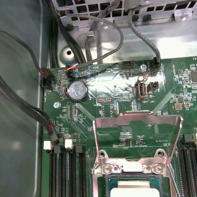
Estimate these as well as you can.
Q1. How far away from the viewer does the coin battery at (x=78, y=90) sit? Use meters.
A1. Around 0.172m.

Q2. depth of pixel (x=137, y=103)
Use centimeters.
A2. 17.2cm.

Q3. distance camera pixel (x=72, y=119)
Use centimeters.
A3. 17.1cm, roughly.

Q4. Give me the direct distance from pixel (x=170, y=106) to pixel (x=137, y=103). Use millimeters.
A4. Close to 34mm.

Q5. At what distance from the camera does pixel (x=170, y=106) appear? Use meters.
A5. 0.170m.

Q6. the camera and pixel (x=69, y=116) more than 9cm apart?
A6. yes

